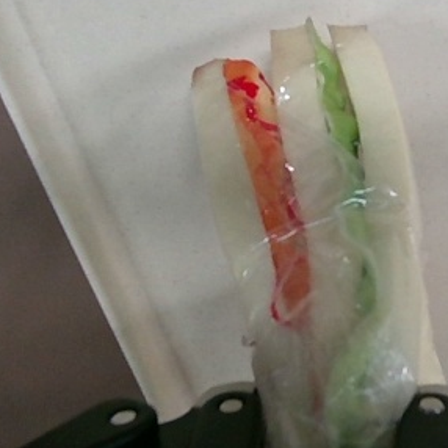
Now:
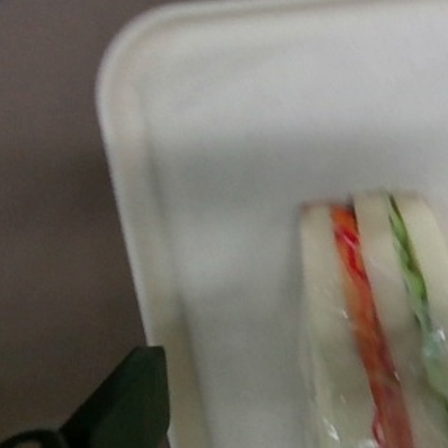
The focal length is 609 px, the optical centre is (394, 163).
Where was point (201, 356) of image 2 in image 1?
[151, 281]
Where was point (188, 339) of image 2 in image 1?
[133, 264]
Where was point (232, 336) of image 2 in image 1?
[180, 252]
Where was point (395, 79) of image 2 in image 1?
out of view
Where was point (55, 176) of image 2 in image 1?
out of view
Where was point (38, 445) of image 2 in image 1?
on the gripper
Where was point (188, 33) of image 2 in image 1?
out of view
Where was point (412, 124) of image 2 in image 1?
out of view
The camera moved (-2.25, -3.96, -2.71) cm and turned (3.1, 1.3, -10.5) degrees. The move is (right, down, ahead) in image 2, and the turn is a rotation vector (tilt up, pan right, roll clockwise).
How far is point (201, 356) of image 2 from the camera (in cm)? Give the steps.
Same point in image 1: (151, 281)
Lens distortion: small
Without the rotation = (151, 281) rotated by (-3.1, -1.3, 10.5) degrees = (111, 268)
Disparity in x = 111 − 201 = -90 px
Pixels from centre = 111 − 394 = -283 px
Depth = (focal length × move right − pixels from centre × move ahead) ÷ disparity = (609 × (-2.25) − (-283) × (-2.71)) ÷ (-90) = (-1370.25 − 766.93) ÷ (-90) = -2137.18 ÷ (-90) = 23.7 cm
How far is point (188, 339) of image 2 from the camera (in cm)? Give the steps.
Same point in image 1: (133, 264)
Lens distortion: small
Without the rotation = (133, 264) rotated by (-3.1, -1.3, 10.5) degrees = (97, 248)
Disparity in x = 97 − 188 = -91 px
Pixels from centre = 97 − 394 = -297 px
Depth = (focal length × move right − pixels from centre × move ahead) ÷ disparity = (609 × (-2.25) − (-297) × (-2.71)) ÷ (-91) = (-1370.25 − 804.87) ÷ (-91) = -2175.12 ÷ (-91) = 23.9 cm
